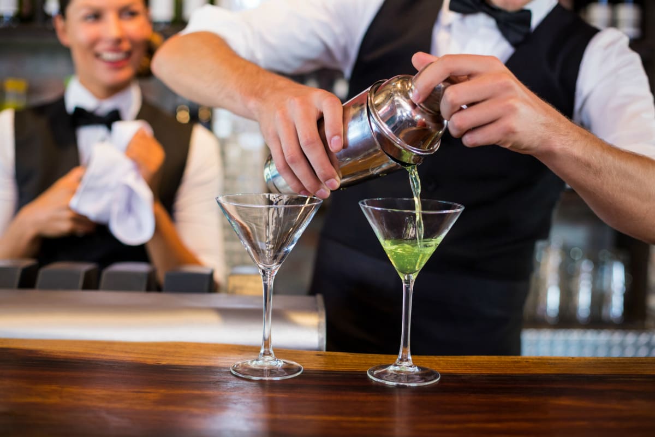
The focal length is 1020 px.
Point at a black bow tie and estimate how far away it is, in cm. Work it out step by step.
Location: (94, 118)
Opposite edges: (72, 117), (120, 118)
Apparent size = sqrt((120 - 72)**2 + (118 - 117)**2) = 48 px
True size ~ 8.8 cm
Distance = focal length * true size / apparent size = 1020 * 8.8 / 48 = 187.0 cm
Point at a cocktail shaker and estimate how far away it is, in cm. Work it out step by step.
Location: (380, 132)
Opposite edges: (269, 189), (450, 84)
Apparent size = sqrt((450 - 269)**2 + (189 - 84)**2) = 209 px
True size ~ 20.3 cm
Distance = focal length * true size / apparent size = 1020 * 20.3 / 209 = 99.1 cm
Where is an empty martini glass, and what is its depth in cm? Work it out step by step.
Location: (268, 254)
Opposite edges: (266, 378), (268, 194)
Apparent size = sqrt((268 - 266)**2 + (378 - 194)**2) = 184 px
True size ~ 17.7 cm
Distance = focal length * true size / apparent size = 1020 * 17.7 / 184 = 98.1 cm
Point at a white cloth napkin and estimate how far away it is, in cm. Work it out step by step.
Location: (117, 188)
Opposite edges: (112, 125), (124, 243)
Apparent size = sqrt((124 - 112)**2 + (243 - 125)**2) = 119 px
True size ~ 18.6 cm
Distance = focal length * true size / apparent size = 1020 * 18.6 / 119 = 159.4 cm
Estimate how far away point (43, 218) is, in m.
1.707
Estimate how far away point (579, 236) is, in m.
2.602
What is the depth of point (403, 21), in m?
1.402
